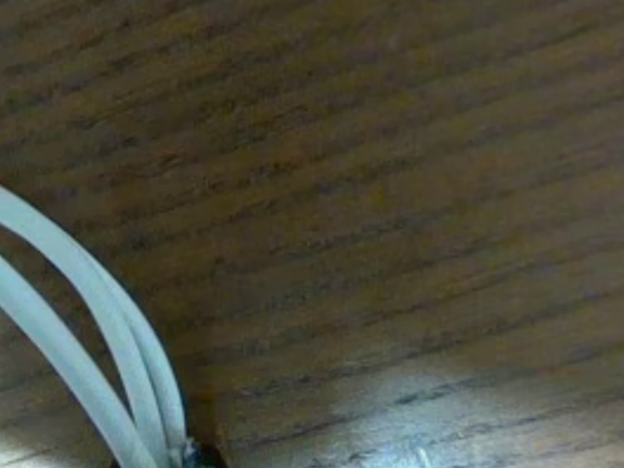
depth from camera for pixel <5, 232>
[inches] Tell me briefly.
Somewhere near 3.3 in.
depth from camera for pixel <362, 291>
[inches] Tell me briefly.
Somewhere near 3.5 in.
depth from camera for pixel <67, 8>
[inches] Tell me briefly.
Somewhere near 3.0 in.
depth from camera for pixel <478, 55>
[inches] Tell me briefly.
Somewhere near 3.2 in.
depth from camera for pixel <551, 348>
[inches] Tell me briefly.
Somewhere near 3.6 in.
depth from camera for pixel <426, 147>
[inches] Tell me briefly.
Somewhere near 3.3 in.
